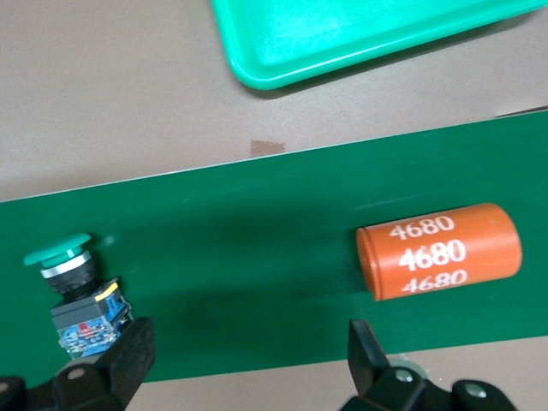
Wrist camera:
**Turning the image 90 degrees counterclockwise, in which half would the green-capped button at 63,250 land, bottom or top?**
bottom

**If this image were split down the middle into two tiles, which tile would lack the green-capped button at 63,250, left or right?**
right

